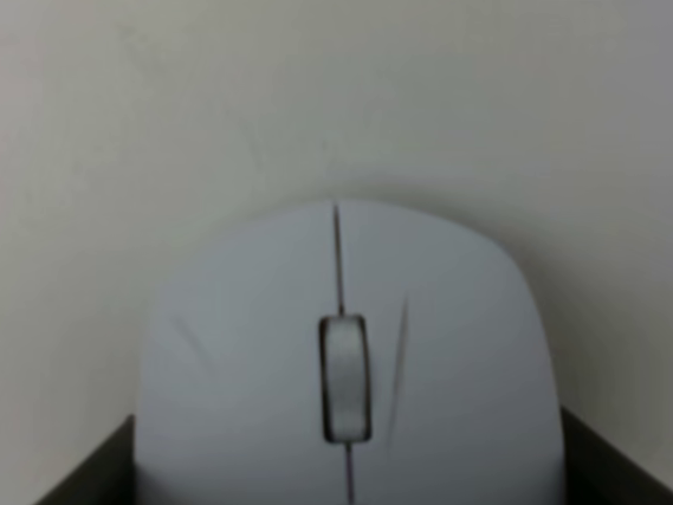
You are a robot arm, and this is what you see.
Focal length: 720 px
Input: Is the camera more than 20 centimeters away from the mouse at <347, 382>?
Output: nope
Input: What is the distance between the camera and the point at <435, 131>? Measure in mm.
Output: 114
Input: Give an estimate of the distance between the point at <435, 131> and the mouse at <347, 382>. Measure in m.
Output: 0.042
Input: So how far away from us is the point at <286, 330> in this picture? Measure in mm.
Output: 102
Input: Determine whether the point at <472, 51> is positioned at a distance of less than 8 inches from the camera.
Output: yep
